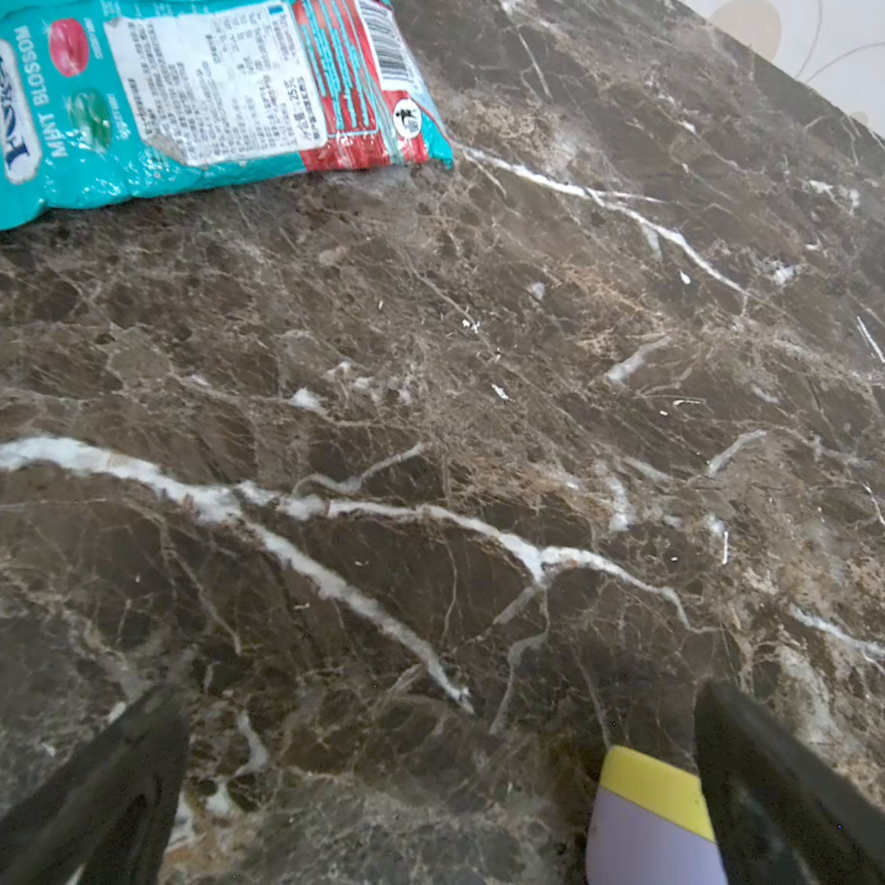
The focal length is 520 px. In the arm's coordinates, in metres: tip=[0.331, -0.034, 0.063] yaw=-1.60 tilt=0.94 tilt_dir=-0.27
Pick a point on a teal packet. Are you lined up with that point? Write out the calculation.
Teal packet: at (116, 95)
Spot straight below the gripper: (378, 702)
Gap right in the image ≈ -0.096 m
Gap up in the image ≈ 0.156 m
Image right, in the arm's axes = (cos(yaw), sin(yaw)) = (cos(-1.60), sin(-1.60)) = (-0.029, -1.000)
Image up, in the arm's axes = (-sin(yaw), cos(yaw)) = (1.000, -0.029)
Move = gap right · image right + gap up · image up = -0.096 · (-0.029, -1.000) + 0.156 · (1.000, -0.029) = (0.159, 0.091) m
Target = tip + move = (0.331, -0.034) + (0.159, 0.091) = (0.490, 0.057) m
Distance to move = √(0.159² + 0.091²) = 0.183 m
Lined up (within 0.02 m)? 0.183 ≥ 0.02, so no
